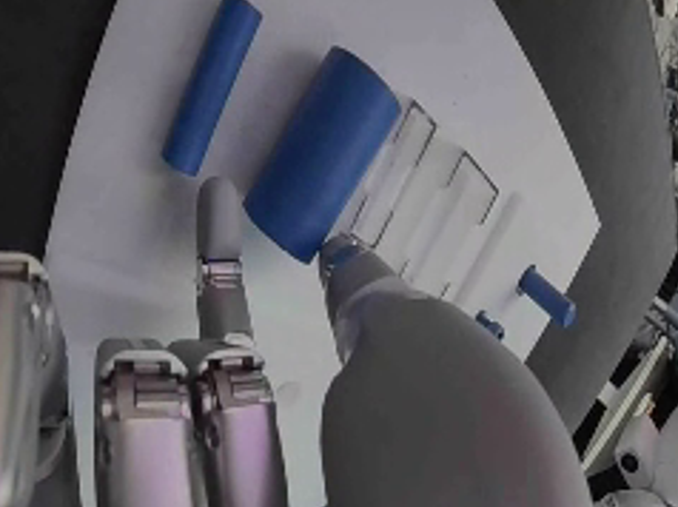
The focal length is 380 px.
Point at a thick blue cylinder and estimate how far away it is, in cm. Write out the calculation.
Location: (320, 155)
Edge pixels: (283, 131), (361, 178)
Apparent size = √((361 − 283)² + (178 − 131)²) = 91 px
Physical size ≈ 3.1 cm
Depth = focal length × physical size / apparent size = 380 × 3.1 / 91 = 12.9 cm
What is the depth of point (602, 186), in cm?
27.1
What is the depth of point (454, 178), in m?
0.168
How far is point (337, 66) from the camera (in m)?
0.124
